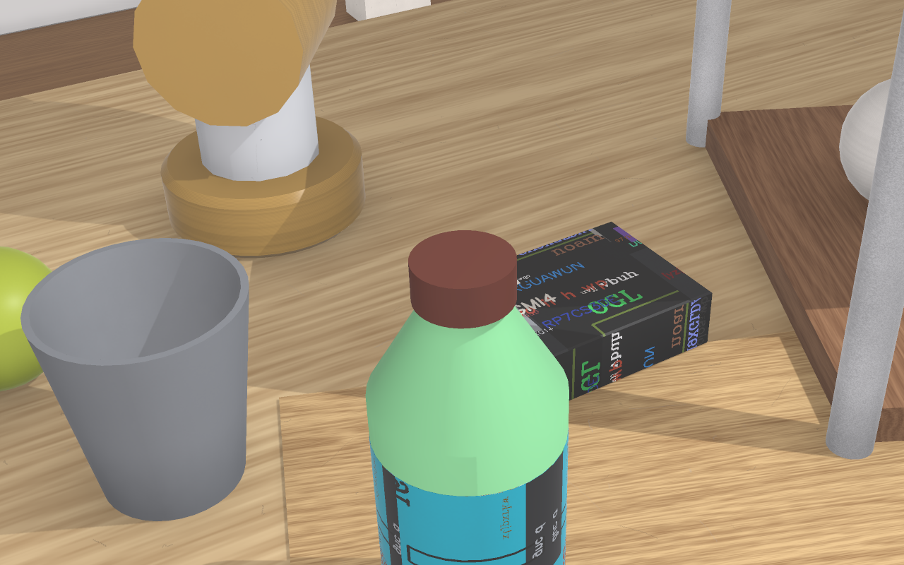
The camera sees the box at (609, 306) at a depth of 0.520 m.
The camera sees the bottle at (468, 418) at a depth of 0.331 m.
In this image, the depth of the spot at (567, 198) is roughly 0.659 m.
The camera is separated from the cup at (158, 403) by 0.421 m.
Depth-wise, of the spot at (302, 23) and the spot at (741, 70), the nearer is the spot at (302, 23).
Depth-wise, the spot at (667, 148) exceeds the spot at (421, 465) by 0.366 m.
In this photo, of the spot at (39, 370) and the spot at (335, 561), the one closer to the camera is the spot at (335, 561).
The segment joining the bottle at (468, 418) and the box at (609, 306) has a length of 0.202 m.
